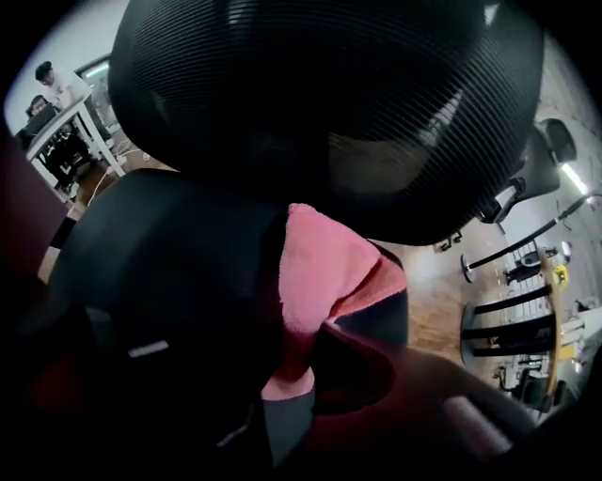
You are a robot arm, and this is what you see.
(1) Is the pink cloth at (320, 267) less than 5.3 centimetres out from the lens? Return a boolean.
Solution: False
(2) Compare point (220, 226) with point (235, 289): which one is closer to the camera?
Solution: Point (235, 289).
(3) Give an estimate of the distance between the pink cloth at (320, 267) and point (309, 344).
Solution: 5.5 centimetres.
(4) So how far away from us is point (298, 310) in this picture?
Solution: 9.1 centimetres.
